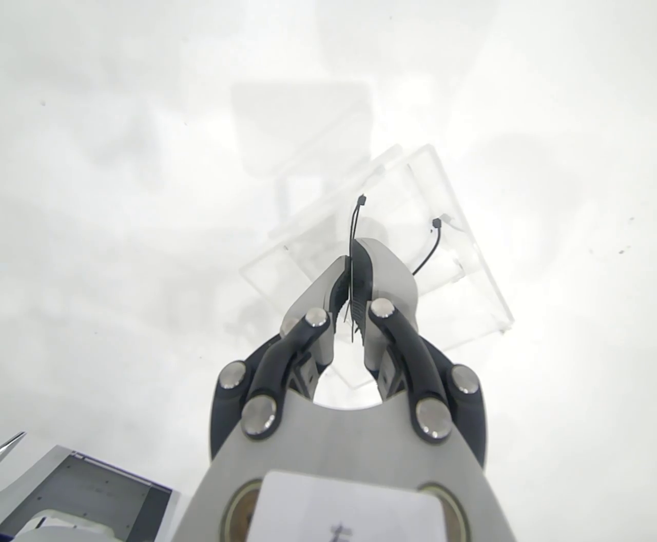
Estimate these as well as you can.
Q: Okay, pixel <343, 349> versus pixel <574, 82>: which one's closer to the camera?
A: Pixel <574, 82>
Q: Which lies at a shorter distance from the camera: pixel <577, 290> or pixel <553, 477>?
A: Pixel <577, 290>
Q: Let me check the distance from pixel <574, 82> to pixel <324, 23>. Give it in inches.
A: About 5 inches
Q: Work out how far pixel <324, 23> is from the camera's viewpoint. Give it in inches.
A: About 4 inches
Q: What distance is there between pixel <343, 349> and pixel <577, 290> (inches)?
A: About 6 inches
Q: how far is pixel <105, 273> from pixel <595, 127> in real life
Give it in inches.
A: About 11 inches
Q: Say whether pixel <105, 273> sits closer to the lens than pixel <595, 127> does. Yes or no?
A: No
